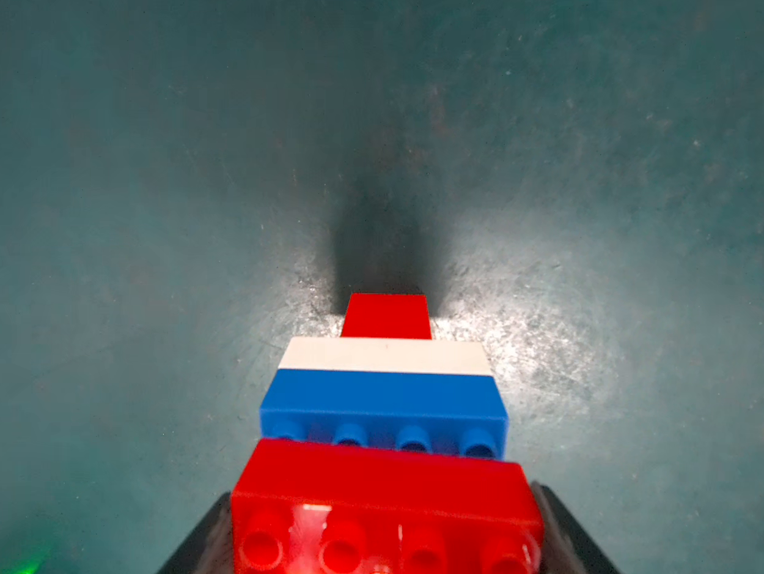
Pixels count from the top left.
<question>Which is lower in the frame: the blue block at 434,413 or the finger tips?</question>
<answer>the finger tips</answer>
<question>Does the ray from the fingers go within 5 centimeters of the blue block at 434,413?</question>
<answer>yes</answer>
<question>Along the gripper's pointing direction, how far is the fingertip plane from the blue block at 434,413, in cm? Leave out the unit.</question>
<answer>1.5</answer>
